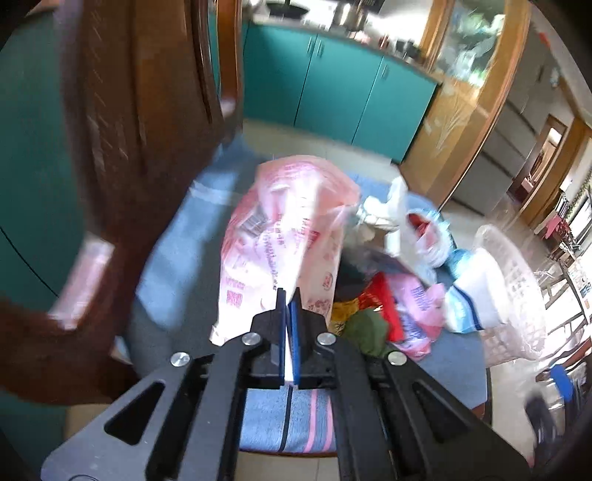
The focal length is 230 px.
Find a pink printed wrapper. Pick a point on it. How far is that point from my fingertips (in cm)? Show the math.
Where the fingertips would meet: pixel (286, 298), depth ≈ 13.1 cm
Pink printed wrapper: pixel (284, 231), depth ≈ 12.2 cm
Forward = object depth - fingertip depth = 12.2 - 13.1 = -0.9 cm
Right of the fingertips ≈ -0.1 cm
Down from the fingertips ≈ -3.9 cm
Distance = sqrt(forward^2 + right^2 + down^2) = sqrt((-0.9)^2 + (-0.1)^2 + (-3.9)^2) = 4.0 cm
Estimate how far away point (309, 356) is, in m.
0.07
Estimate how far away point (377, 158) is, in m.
1.50
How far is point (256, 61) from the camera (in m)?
1.06
